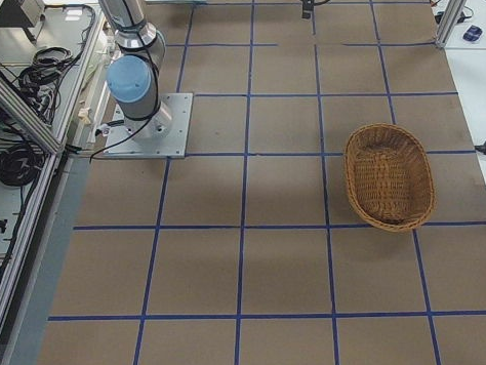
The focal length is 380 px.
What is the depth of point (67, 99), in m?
2.157
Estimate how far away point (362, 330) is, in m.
0.929
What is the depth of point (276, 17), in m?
1.498
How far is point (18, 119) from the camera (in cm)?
173.9
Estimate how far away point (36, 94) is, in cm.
211.7
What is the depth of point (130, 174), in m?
1.150
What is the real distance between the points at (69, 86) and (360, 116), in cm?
179.4
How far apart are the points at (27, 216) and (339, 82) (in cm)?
157.6
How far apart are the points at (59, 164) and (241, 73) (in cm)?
126.6
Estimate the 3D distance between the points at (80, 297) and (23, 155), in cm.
132.7
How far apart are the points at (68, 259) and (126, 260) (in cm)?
15.9
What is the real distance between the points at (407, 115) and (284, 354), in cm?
82.8
